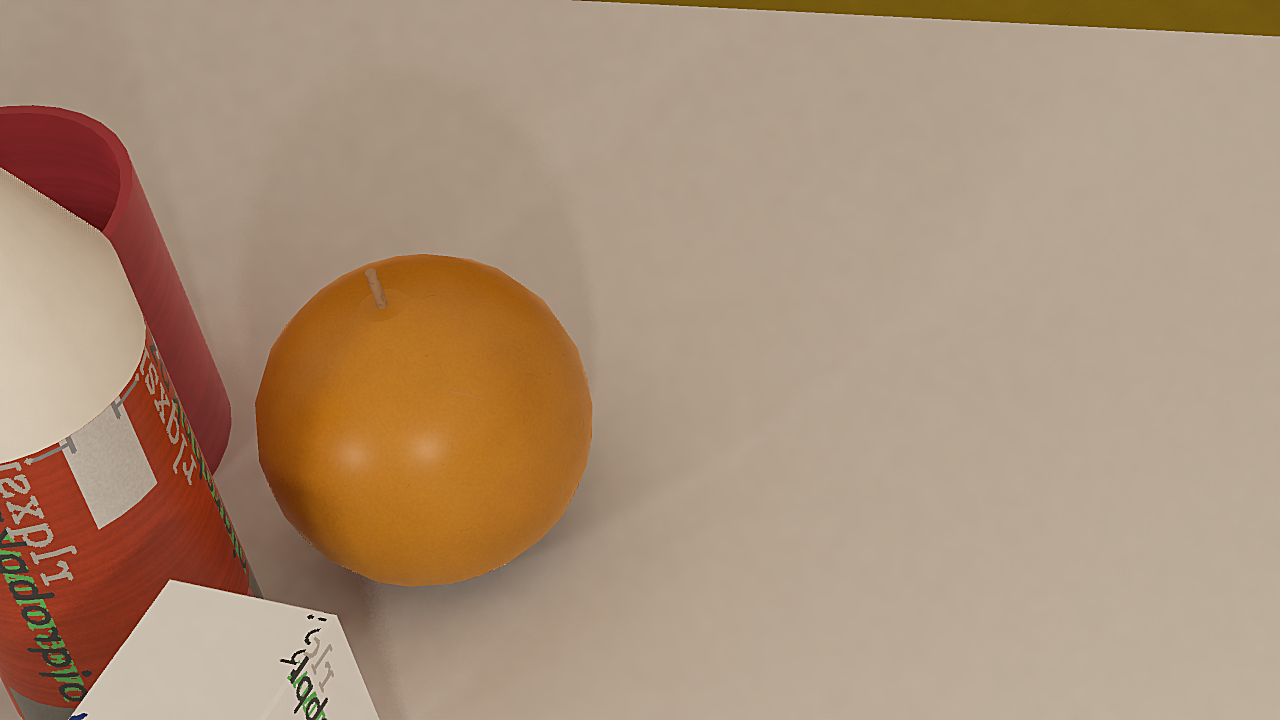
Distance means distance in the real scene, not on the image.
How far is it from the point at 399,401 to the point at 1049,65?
23.2 centimetres

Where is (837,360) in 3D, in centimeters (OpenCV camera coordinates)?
(4.8, 0.0, 87.2)

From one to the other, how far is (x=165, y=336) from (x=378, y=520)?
9.5 centimetres

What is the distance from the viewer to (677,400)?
2.870 ft

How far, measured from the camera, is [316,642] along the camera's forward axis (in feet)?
2.345

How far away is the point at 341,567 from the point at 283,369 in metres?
0.065

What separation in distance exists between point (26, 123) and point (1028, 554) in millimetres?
274

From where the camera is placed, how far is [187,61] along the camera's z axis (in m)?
1.031

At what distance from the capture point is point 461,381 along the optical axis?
79.9cm

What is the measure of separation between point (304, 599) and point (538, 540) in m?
0.063

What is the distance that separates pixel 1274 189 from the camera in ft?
2.895

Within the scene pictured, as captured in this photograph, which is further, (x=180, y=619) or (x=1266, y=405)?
(x=1266, y=405)

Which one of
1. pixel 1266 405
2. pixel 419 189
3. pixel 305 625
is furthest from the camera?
pixel 419 189

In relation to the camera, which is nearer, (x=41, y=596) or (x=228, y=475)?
(x=41, y=596)

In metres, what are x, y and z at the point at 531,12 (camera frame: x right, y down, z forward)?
(-0.031, -0.098, 1.010)

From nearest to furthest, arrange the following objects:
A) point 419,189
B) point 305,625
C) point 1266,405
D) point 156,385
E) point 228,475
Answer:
point 305,625, point 156,385, point 1266,405, point 228,475, point 419,189

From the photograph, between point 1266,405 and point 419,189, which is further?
point 419,189

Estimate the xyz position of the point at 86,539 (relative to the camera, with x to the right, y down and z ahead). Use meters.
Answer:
(-0.119, 0.039, 0.767)

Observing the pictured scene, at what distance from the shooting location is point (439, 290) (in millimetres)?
813

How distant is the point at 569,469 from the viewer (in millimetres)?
818

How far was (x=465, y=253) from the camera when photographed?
3.072 feet

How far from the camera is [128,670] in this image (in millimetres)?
720

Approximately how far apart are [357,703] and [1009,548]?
0.165 m
